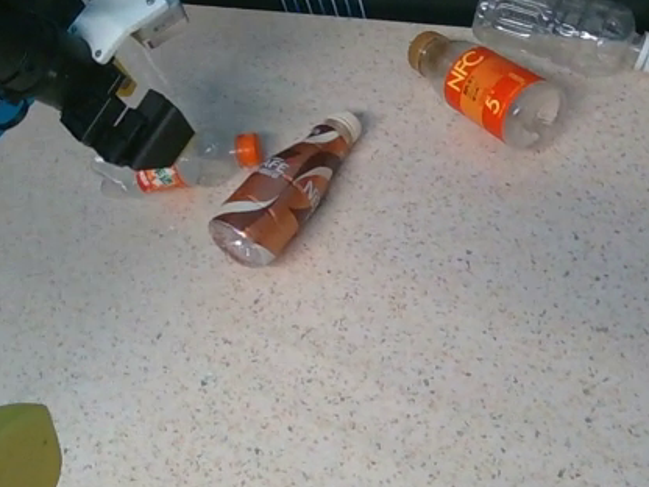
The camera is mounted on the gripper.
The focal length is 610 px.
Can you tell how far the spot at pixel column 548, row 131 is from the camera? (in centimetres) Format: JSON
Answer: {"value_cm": 49.9}
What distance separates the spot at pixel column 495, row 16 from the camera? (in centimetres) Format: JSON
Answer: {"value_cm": 50.9}
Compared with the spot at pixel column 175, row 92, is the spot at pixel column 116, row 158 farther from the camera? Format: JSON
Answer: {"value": false}
